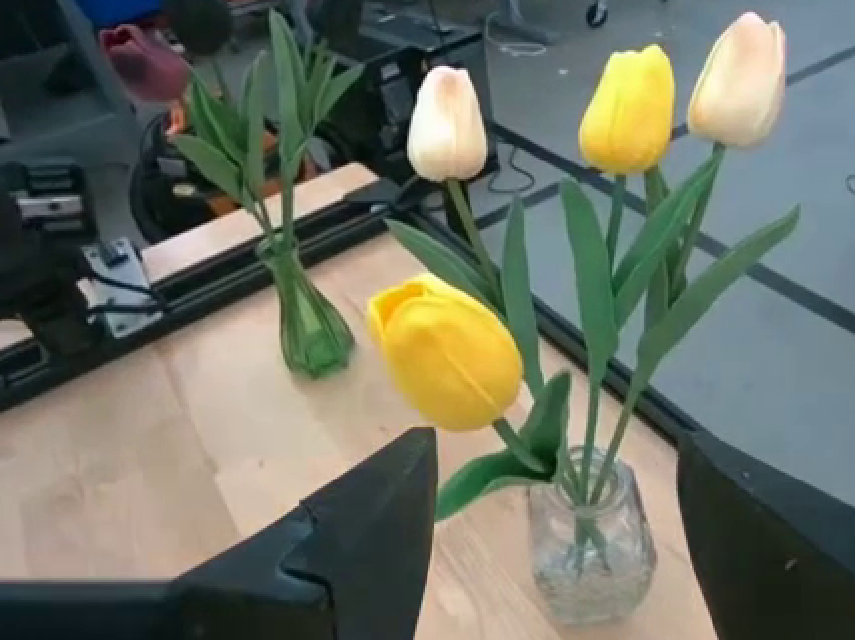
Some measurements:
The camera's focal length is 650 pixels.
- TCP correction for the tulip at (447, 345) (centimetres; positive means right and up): -2.4, 0.0
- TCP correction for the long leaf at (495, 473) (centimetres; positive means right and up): -1.3, -6.4
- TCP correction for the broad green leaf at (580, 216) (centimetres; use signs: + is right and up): 2.1, 1.1
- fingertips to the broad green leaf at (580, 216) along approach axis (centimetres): 16.6
